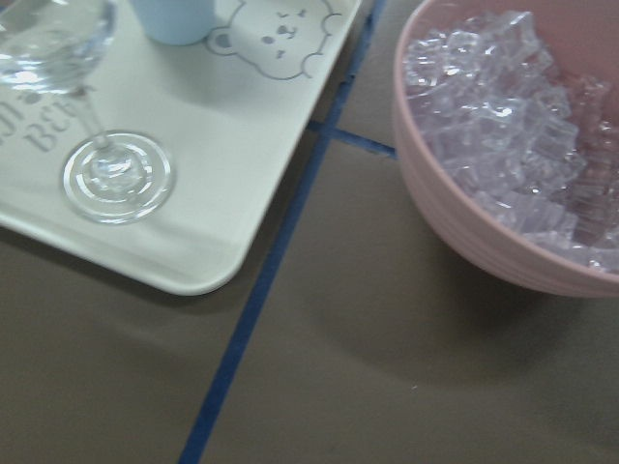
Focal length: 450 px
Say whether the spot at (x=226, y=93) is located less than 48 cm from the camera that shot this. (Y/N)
Y.

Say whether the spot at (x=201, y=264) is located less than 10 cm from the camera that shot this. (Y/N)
N.

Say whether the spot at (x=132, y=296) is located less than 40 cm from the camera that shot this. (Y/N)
Y.

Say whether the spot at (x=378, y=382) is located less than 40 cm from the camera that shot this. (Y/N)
Y.

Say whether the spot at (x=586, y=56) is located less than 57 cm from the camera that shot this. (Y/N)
Y.

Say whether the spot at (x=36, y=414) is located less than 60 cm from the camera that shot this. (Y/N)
Y.

